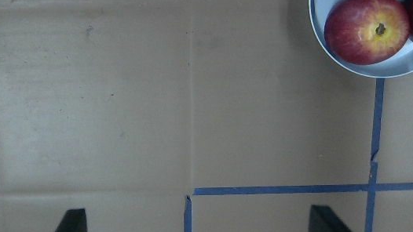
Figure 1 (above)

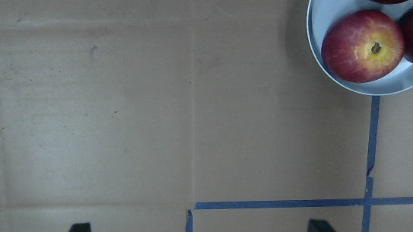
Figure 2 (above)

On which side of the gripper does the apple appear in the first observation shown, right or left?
right

